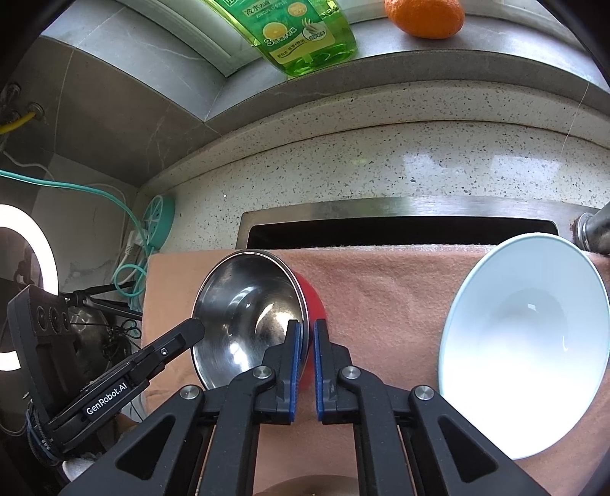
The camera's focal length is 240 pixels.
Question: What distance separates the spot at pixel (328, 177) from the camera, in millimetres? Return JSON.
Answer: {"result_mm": 243}

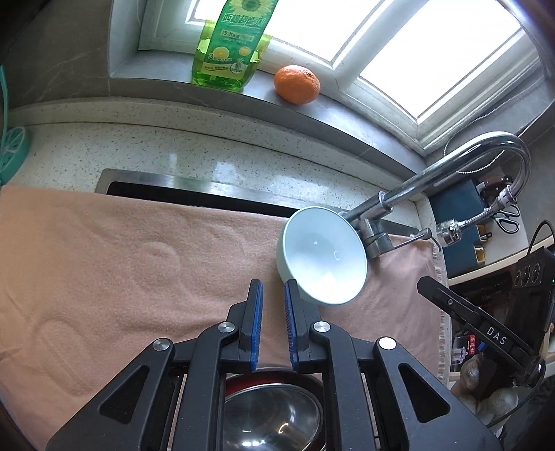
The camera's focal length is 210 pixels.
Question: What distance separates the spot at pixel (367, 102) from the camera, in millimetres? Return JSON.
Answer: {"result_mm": 394}

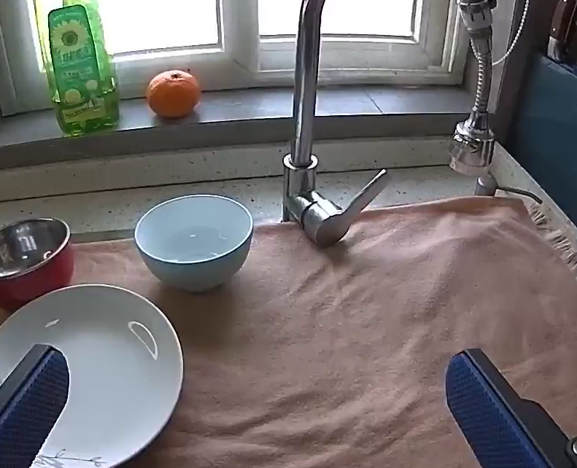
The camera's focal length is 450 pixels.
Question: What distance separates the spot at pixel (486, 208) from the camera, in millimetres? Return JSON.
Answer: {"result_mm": 531}

